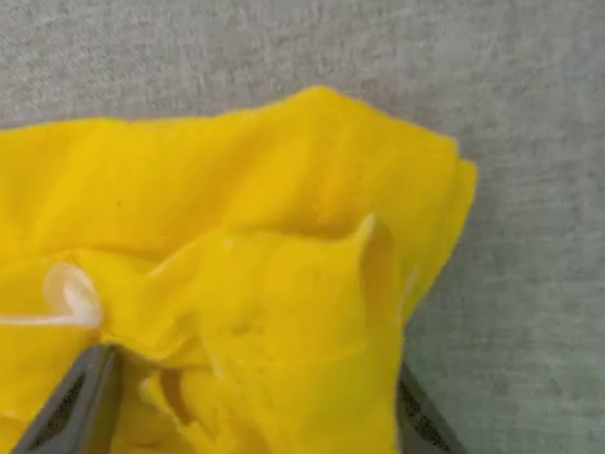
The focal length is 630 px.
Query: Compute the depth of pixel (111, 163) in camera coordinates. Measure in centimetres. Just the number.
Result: 10.4
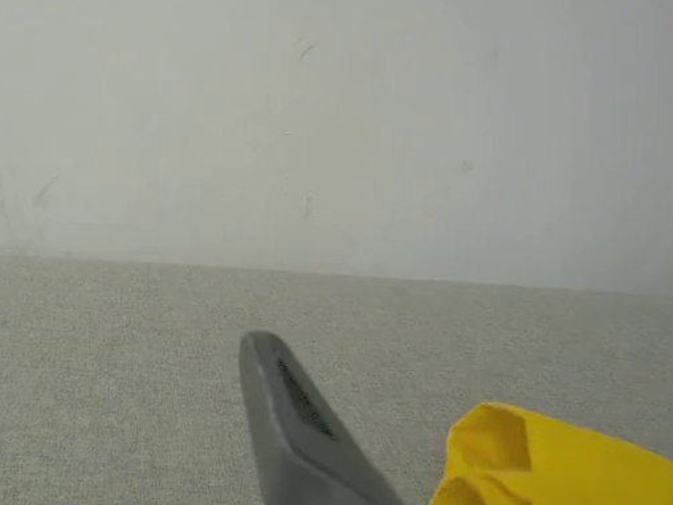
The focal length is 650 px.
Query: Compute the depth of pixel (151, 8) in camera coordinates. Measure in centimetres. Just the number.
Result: 48.2
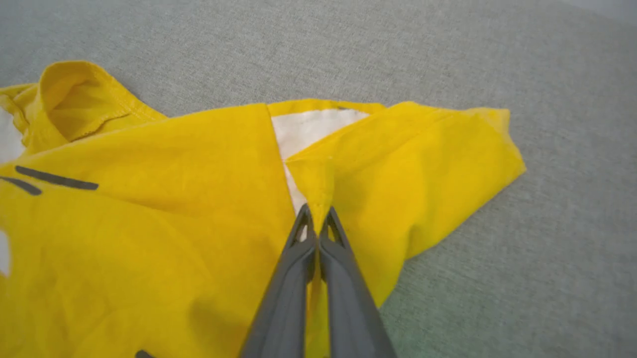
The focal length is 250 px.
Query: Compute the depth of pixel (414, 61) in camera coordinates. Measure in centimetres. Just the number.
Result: 16.3
